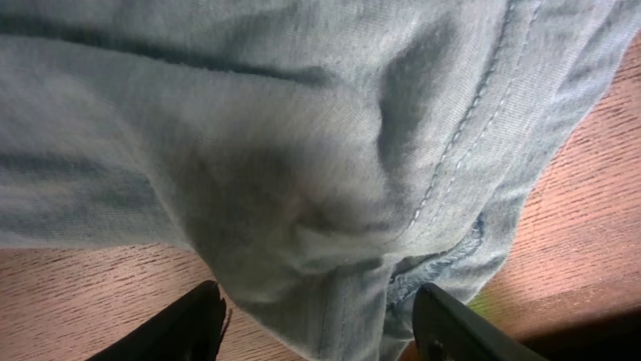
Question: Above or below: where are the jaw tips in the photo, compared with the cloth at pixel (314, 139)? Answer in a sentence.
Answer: In the photo, the jaw tips are below the cloth at pixel (314, 139).

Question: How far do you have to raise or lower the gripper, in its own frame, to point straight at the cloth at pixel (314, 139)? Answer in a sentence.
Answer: Shift 4.7 cm up to line up.

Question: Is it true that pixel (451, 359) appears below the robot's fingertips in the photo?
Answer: Yes.

